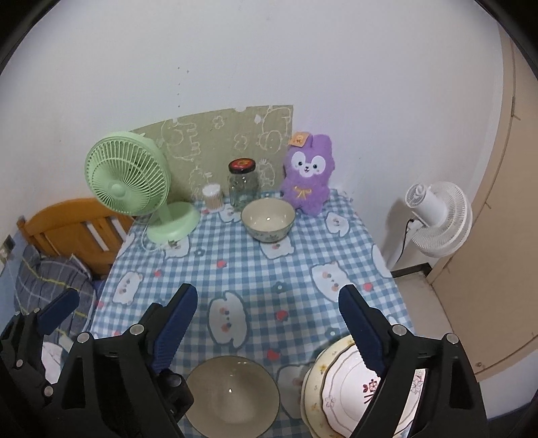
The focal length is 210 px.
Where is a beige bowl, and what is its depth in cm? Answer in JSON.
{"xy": [268, 219], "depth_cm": 51.6}
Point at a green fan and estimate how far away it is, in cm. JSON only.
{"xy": [127, 172], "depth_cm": 31.8}
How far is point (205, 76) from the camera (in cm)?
39.5
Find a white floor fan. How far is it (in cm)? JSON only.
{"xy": [441, 209], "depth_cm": 51.4}
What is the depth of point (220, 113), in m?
0.474
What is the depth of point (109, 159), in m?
0.290
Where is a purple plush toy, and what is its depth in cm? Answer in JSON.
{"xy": [309, 166], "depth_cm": 50.9}
